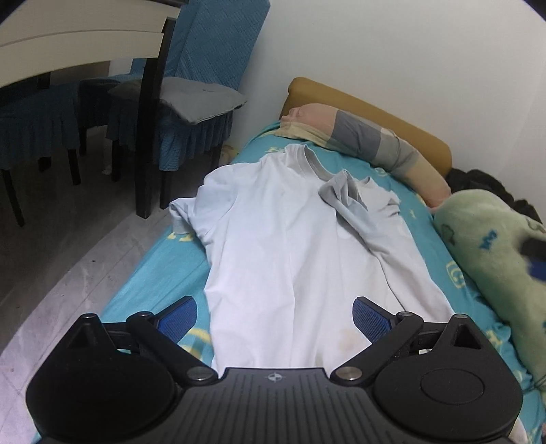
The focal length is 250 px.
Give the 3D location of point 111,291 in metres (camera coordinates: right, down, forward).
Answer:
(-0.467, 0.156, 0.599)

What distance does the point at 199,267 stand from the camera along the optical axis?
0.847 ft

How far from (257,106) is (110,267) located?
998mm

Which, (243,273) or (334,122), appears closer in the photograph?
(243,273)

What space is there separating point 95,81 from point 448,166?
169.8 centimetres

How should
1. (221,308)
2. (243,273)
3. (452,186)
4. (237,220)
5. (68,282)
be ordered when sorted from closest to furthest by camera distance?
(221,308)
(243,273)
(237,220)
(68,282)
(452,186)

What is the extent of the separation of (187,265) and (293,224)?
0.155 meters

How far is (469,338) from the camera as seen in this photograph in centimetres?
7.1

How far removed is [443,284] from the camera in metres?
0.404

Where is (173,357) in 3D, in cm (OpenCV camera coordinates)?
(-3.1, 3.6, 6.6)

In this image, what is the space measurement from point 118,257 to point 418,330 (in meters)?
0.826

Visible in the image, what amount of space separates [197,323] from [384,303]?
0.225 meters

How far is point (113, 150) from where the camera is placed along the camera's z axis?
875mm

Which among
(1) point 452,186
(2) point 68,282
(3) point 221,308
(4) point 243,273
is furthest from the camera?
(1) point 452,186

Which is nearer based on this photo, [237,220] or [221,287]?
[221,287]

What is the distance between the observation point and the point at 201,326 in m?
0.215

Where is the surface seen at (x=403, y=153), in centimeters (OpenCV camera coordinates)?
(42.9, -28.2, 74.7)

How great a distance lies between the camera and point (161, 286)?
24.0 centimetres

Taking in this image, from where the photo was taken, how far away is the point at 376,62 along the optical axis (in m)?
0.908

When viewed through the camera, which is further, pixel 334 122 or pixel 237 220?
pixel 334 122

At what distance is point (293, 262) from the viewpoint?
295 millimetres

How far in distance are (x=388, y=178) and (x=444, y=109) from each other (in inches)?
27.40

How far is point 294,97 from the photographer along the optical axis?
3.131ft
